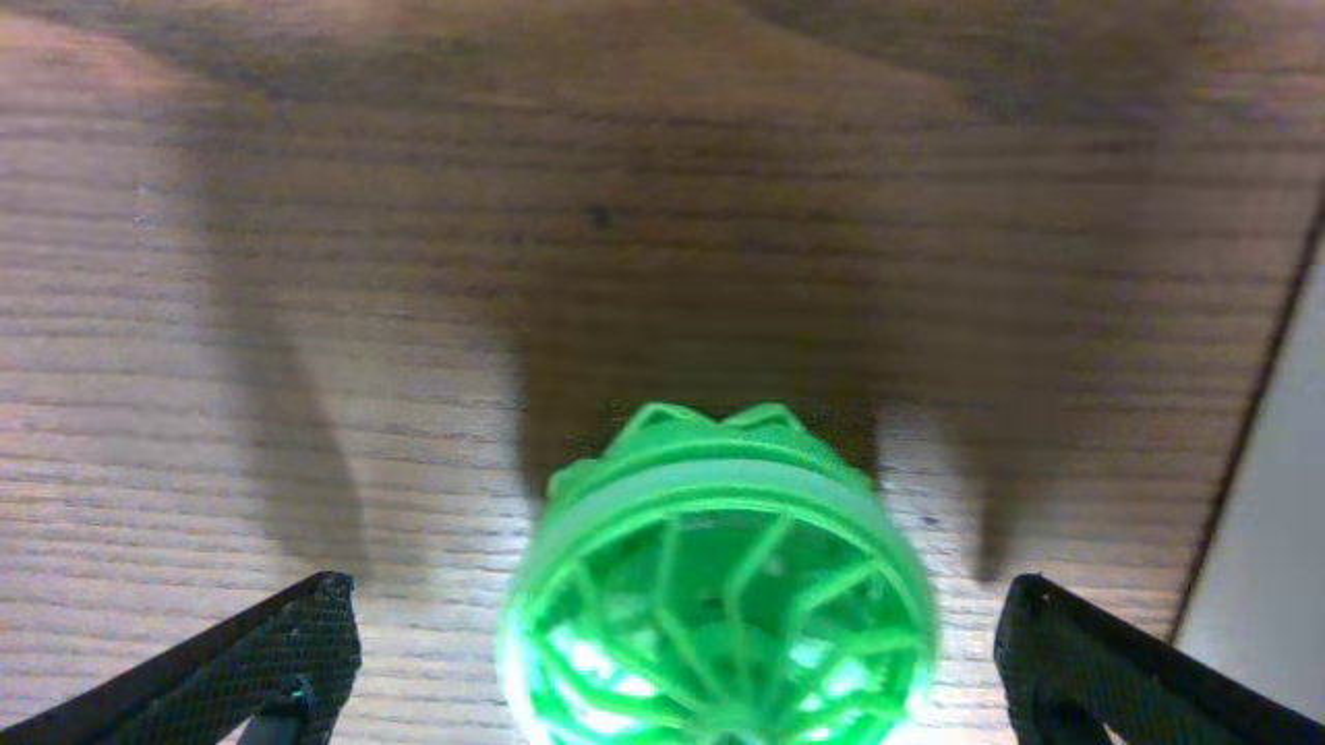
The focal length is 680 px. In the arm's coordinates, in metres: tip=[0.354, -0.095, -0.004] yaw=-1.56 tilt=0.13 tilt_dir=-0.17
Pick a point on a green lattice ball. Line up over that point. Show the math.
Green lattice ball: pixel (713, 590)
Spot straight below the gripper: (661, 611)
Gap right in the picture ≈ 0.005 m
Gap up in the picture ≈ 0.018 m
Picture right, in the arm's axes = (cos(yaw), sin(yaw)) = (cos(-1.56), sin(-1.56)) = (0.011, -1.000)
Picture up, in the arm's axes = (-sin(yaw), cos(yaw)) = (1.000, 0.011)
Move = gap right · picture right + gap up · picture up = 0.005 · (0.011, -1.000) + 0.018 · (1.000, 0.011) = (0.018, -0.005) m
New position = tip + move = (0.354, -0.095) + (0.018, -0.005) = (0.372, -0.100) m
Distance to move = √(0.018² + (-0.005)²) = 0.019 m
Lined up before moving (within 0.02 m)? 0.019 < 0.02, so yes
